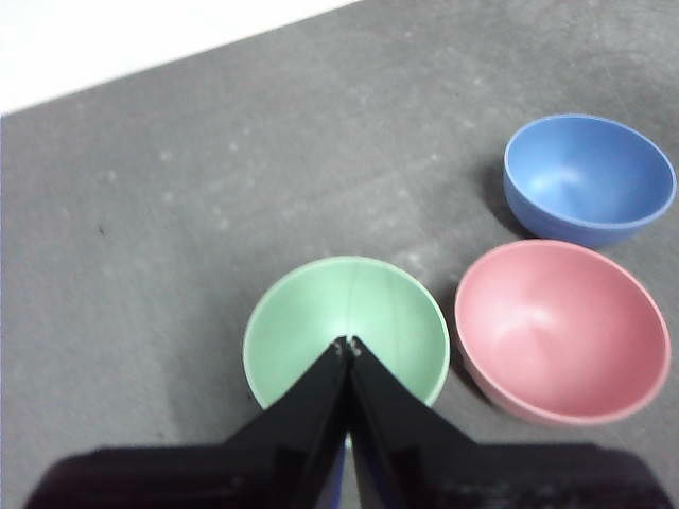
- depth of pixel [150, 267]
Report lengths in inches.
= 19.3
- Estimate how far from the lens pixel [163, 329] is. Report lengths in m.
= 0.449
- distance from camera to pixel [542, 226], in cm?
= 43.5
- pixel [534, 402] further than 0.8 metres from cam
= No
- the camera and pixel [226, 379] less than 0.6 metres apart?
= Yes
